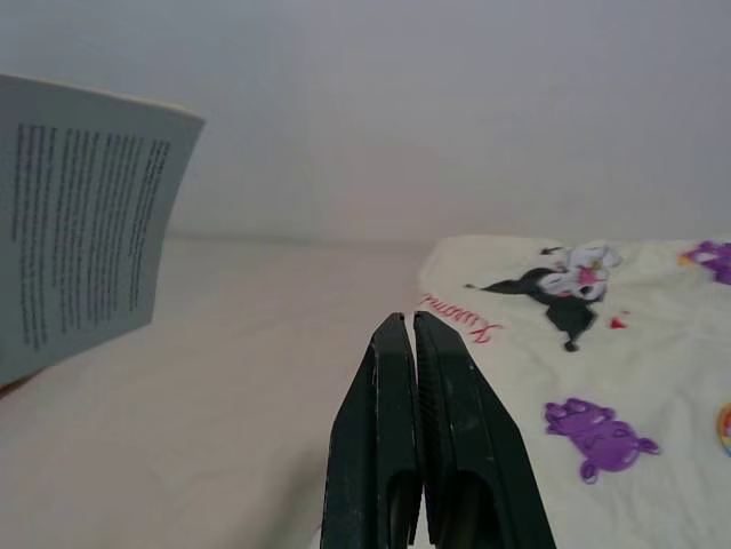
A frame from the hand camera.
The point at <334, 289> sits 89.7 centimetres from the camera.
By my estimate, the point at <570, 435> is 48.7 centimetres from the camera.
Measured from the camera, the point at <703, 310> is 62.4 centimetres away.
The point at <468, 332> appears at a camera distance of 64.8 centimetres.
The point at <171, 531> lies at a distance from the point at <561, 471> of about 42.2 centimetres.
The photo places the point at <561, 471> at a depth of 45.4 centimetres.
